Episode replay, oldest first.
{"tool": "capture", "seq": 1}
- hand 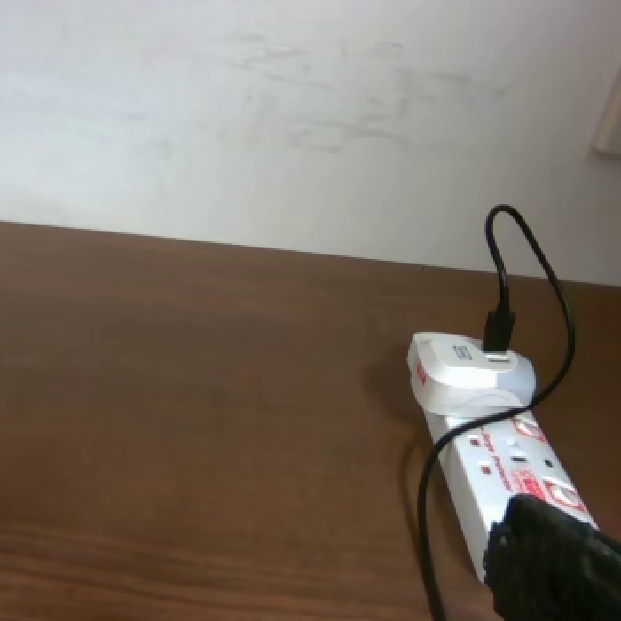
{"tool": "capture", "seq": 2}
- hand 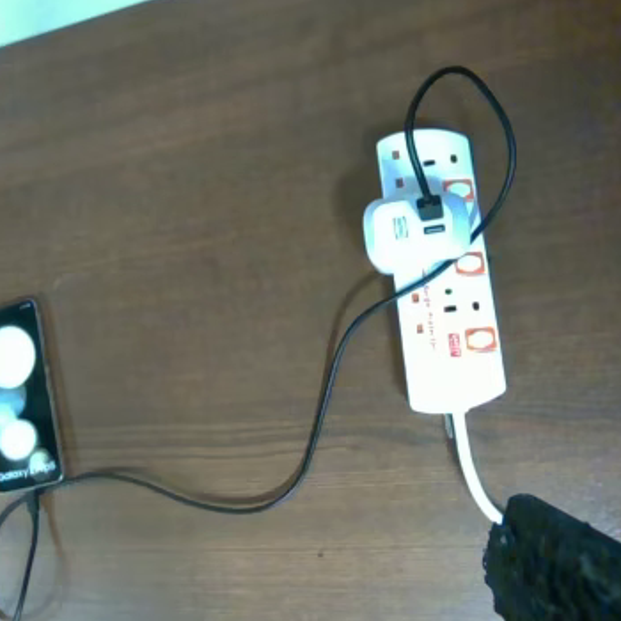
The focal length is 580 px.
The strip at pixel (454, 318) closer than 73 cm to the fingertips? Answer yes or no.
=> yes
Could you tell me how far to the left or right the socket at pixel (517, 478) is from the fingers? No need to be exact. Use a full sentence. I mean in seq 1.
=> I need to move sideways to line up with the socket at pixel (517, 478), and the move is 16 cm right.
